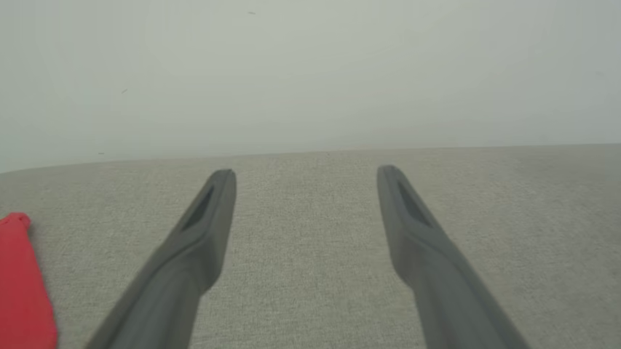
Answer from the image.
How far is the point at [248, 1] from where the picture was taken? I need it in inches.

21 in

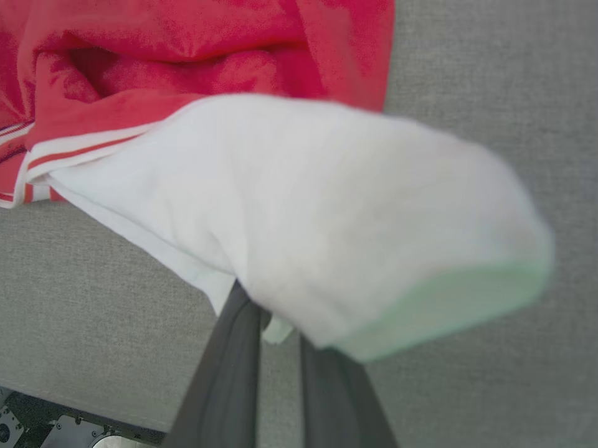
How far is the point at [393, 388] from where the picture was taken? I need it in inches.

6 in

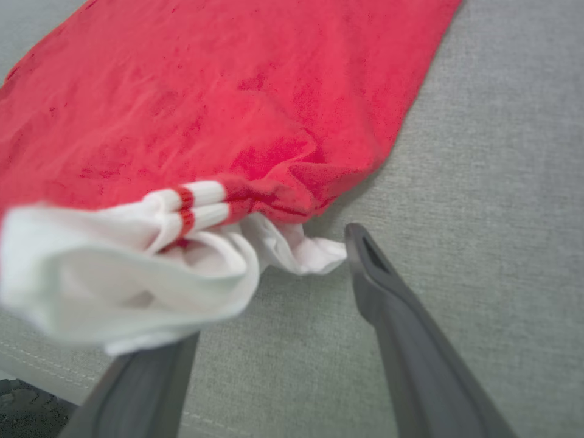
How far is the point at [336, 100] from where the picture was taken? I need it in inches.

7 in

